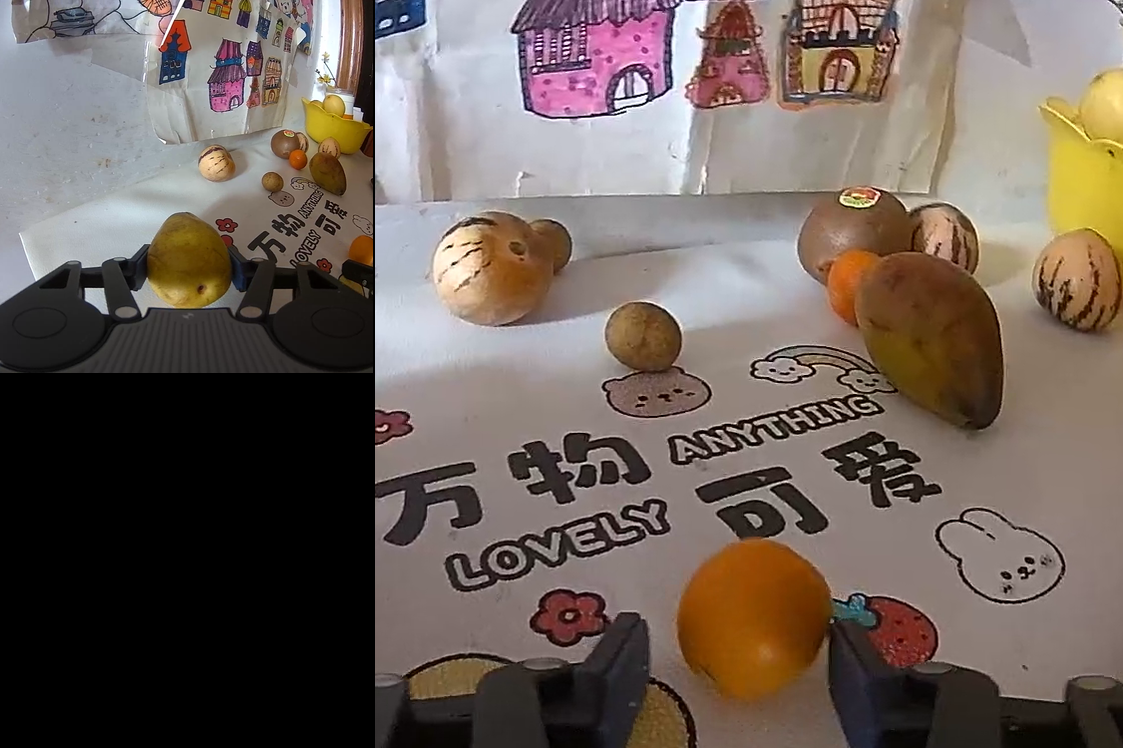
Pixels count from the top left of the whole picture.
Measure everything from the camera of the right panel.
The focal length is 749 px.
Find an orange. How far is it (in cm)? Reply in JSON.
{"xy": [755, 616], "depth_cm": 13.4}
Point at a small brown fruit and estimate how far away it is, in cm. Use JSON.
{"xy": [642, 337], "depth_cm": 26.9}
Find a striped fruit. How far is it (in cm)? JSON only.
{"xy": [1076, 281], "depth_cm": 35.1}
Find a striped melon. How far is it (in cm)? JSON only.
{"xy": [491, 267], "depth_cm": 27.5}
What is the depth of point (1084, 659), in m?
0.181
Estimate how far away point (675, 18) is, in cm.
31.1
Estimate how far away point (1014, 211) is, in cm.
50.5
